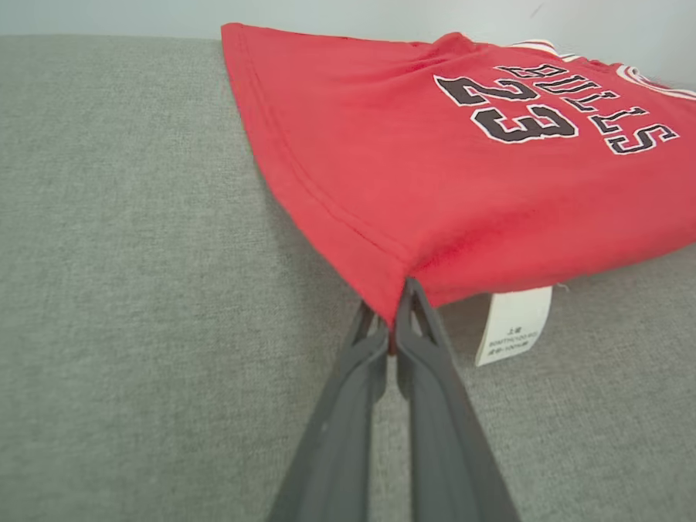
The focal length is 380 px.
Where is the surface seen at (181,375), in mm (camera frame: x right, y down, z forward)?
(-54, 38, 130)

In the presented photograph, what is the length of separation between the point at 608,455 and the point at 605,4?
1.821ft

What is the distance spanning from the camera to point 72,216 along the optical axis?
162 millimetres

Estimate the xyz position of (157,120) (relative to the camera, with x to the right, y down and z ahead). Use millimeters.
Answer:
(-98, -73, 201)

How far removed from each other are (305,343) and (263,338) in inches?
0.58

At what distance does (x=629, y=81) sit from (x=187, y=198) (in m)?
0.38

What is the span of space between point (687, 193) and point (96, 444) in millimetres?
292

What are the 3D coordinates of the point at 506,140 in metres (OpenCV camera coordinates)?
(0.094, -0.072, 0.215)

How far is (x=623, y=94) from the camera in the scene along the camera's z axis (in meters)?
0.28

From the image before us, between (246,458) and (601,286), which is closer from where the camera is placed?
(246,458)

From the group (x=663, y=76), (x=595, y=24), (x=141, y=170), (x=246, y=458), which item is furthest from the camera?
(x=663, y=76)

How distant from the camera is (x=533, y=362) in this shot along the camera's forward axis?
143mm

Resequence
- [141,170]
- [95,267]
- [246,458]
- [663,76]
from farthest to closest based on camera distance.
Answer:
[663,76], [141,170], [95,267], [246,458]

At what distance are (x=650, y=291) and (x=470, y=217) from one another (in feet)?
0.34

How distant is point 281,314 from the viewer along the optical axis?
0.14 meters

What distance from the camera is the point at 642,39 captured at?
0.48m

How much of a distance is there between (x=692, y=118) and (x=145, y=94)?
0.38 meters

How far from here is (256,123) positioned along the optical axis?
0.20 metres

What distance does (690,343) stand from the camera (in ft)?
0.51

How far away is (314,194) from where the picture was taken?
162mm

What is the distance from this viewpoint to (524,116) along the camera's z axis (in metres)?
0.24

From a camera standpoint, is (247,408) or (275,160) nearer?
(247,408)
